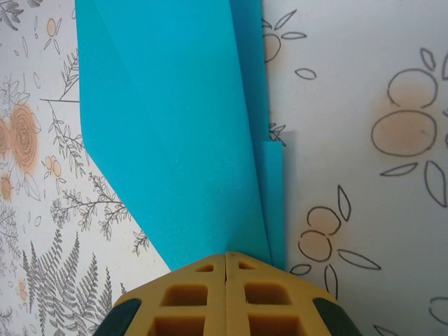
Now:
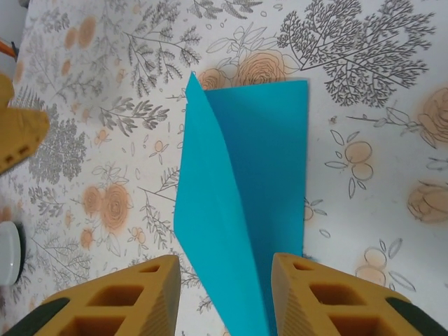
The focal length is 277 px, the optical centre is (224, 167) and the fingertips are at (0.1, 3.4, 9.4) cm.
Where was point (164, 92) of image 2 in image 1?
out of view
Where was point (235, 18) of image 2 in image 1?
out of view
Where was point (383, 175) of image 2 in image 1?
out of view
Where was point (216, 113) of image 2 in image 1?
out of view
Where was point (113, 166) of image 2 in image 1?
[11, 82]
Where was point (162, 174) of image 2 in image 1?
[62, 69]
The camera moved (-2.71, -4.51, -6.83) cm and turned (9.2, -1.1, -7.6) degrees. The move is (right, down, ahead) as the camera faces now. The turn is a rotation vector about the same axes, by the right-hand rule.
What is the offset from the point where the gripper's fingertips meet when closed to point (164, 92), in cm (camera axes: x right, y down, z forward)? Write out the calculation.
In image 1: out of view, so can't triangulate
Depth by eye ~ 23.3 cm
Right of the camera = (x - centre x) * depth / focal length = (164 - 224) * 23.3 / 277 = -5.0 cm
Down from the camera = (y - centre y) * depth / focal length = (92 - 167) * 23.3 / 277 = -6.3 cm
Offset = (right, down, depth) - fingertips = (-5.0, -6.3, 23.3) - (0.1, 3.4, 9.4) = (-5.1, -9.7, 13.9) cm
If I closed now, would that point be between the fingertips? no
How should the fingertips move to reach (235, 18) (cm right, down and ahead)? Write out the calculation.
In image 1: out of view, so can't triangulate
Depth by eye ~ 19.7 cm
Right of the camera = (x - centre x) * depth / focal length = (235 - 224) * 19.7 / 277 = 0.8 cm
Down from the camera = (y - centre y) * depth / focal length = (18 - 167) * 19.7 / 277 = -10.6 cm
Offset = (right, down, depth) - fingertips = (0.8, -10.6, 19.7) - (0.1, 3.4, 9.4) = (0.7, -14.0, 10.3) cm
If I closed now, would that point be between the fingertips? no
